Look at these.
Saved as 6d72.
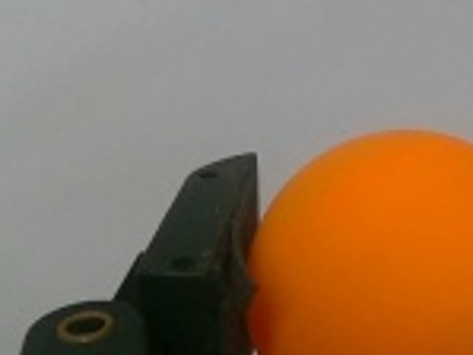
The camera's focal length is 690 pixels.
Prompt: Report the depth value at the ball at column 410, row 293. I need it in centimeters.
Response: 7.5

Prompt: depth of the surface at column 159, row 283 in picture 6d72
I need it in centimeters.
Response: 7.6

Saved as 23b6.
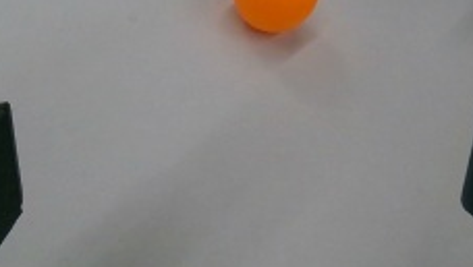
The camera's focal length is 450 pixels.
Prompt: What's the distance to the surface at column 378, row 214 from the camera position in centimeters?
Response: 18.5

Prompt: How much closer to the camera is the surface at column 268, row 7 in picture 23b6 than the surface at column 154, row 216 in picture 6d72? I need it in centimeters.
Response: 3.0

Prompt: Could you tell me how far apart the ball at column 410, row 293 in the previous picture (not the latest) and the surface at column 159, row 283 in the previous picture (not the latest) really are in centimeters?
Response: 2.8

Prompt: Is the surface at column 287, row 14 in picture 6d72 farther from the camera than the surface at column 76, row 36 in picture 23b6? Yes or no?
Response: yes

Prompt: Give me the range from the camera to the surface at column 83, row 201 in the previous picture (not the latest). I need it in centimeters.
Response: 23.5

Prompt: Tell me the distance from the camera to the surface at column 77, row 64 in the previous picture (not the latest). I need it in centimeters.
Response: 26.3

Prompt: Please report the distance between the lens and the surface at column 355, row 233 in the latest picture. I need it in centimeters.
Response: 17.8

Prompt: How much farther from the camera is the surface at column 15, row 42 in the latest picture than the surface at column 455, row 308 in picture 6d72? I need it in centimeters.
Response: 10.7

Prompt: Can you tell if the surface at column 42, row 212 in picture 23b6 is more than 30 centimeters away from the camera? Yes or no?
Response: no

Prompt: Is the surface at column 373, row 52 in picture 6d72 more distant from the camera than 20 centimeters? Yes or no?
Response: yes

